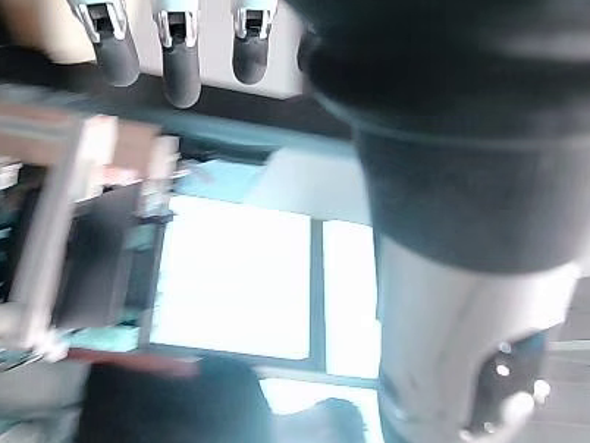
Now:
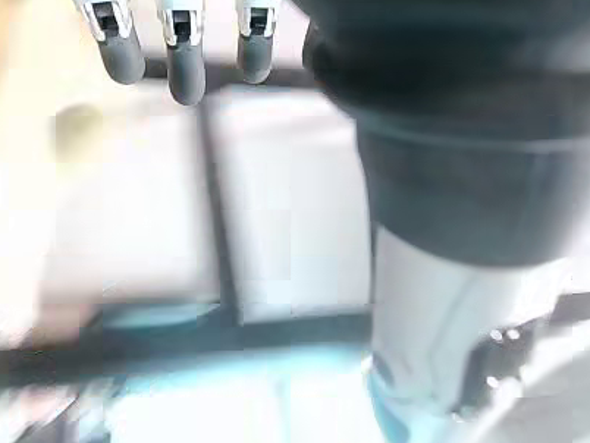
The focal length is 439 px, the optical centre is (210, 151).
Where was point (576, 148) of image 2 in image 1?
on the gripper
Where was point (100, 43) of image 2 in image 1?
on the gripper
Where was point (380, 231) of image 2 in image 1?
on the gripper
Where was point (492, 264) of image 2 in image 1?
on the gripper
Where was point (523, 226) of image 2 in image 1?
on the gripper
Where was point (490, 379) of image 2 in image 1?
on the gripper
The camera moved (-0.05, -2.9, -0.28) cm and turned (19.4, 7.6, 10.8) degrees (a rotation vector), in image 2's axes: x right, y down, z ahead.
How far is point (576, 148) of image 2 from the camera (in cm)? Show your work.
Match in image 1: it moves with the camera, so can't triangulate
Depth ~ 5.1 cm
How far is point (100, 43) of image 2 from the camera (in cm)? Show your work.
Match in image 1: it moves with the camera, so can't triangulate
Depth ~ 13.9 cm
